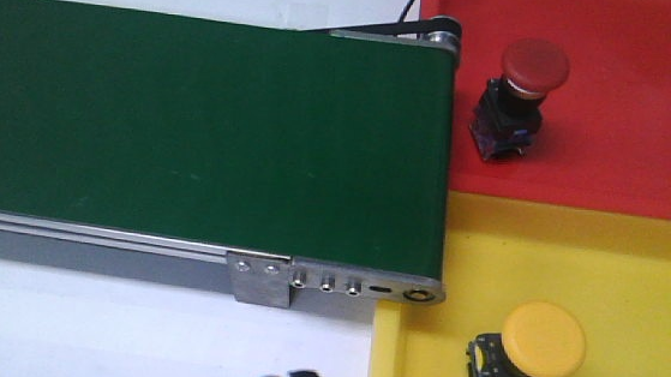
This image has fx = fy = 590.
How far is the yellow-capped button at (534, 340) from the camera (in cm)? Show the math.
Actual span ≈ 3.7 cm
Endpoints: (502, 340), (585, 340)
Span in pixels = 585 − 502 = 83 px
Distance from the camera = focal length × actual span ÷ span in pixels = 590 × 3.7 ÷ 83 = 26.3 cm
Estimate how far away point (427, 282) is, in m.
0.30
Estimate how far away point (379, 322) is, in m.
0.33
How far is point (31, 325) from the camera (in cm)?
36.0
